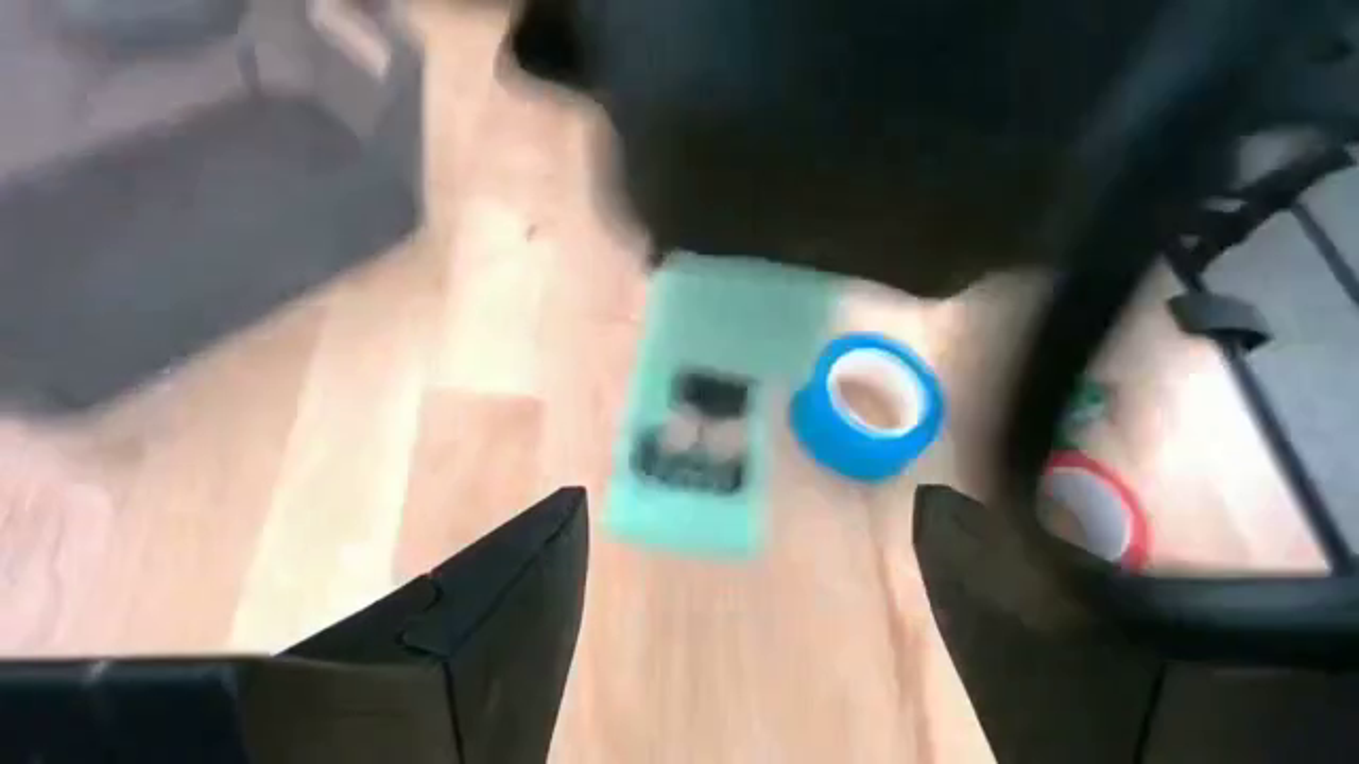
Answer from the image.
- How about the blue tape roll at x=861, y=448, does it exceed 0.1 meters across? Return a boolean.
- False
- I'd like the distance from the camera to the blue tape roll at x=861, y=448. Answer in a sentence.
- The distance between the lens and the blue tape roll at x=861, y=448 is 28.1 centimeters.
